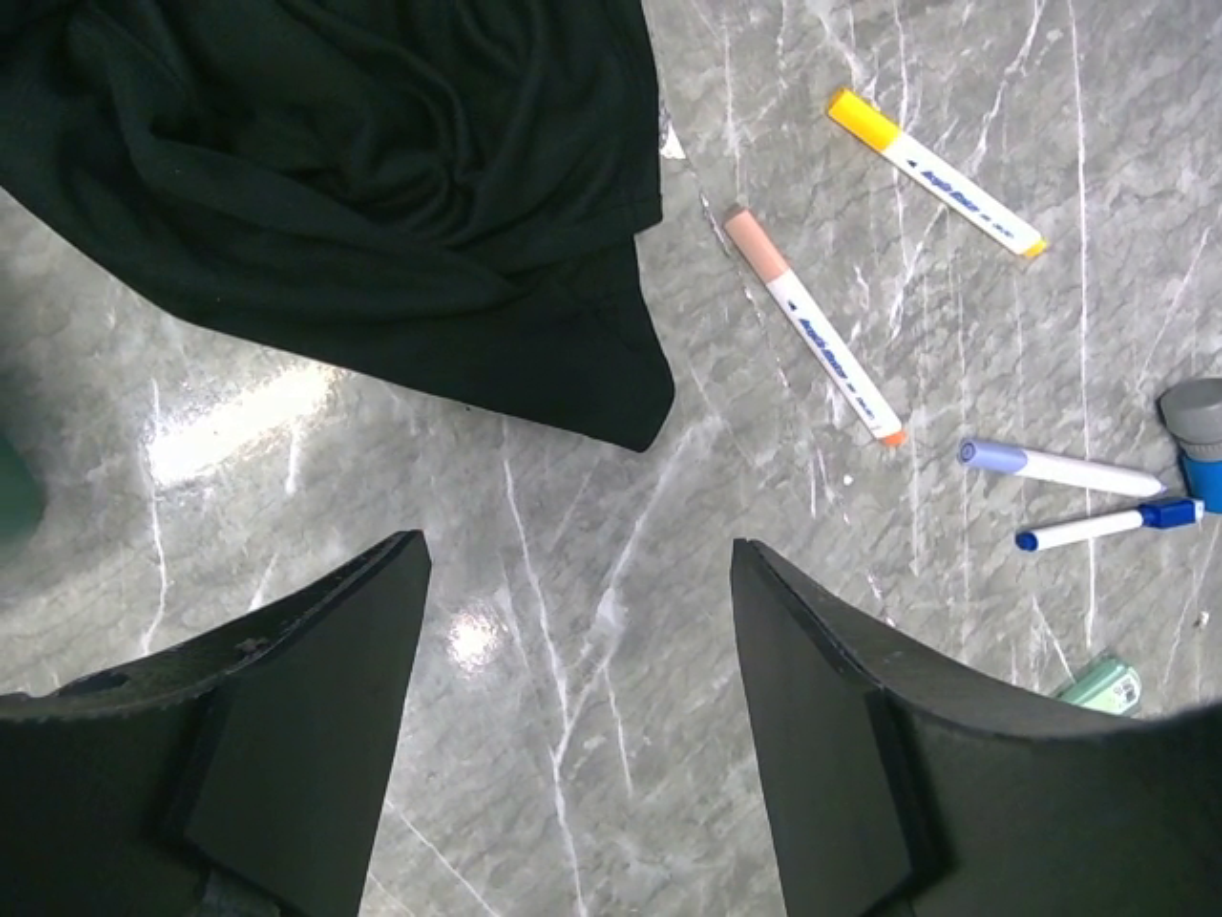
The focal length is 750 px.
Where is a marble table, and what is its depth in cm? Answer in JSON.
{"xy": [611, 478], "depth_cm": 30.1}
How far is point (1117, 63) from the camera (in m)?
0.36
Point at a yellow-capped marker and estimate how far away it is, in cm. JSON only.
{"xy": [936, 176], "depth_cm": 32.5}
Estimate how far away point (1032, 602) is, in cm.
37.0
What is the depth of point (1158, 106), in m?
0.37
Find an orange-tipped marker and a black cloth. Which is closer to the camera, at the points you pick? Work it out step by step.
Orange-tipped marker: pixel (812, 335), depth ≈ 31.4 cm
Black cloth: pixel (344, 172), depth ≈ 23.2 cm
Depths: 23.2 < 31.4
Answer: black cloth
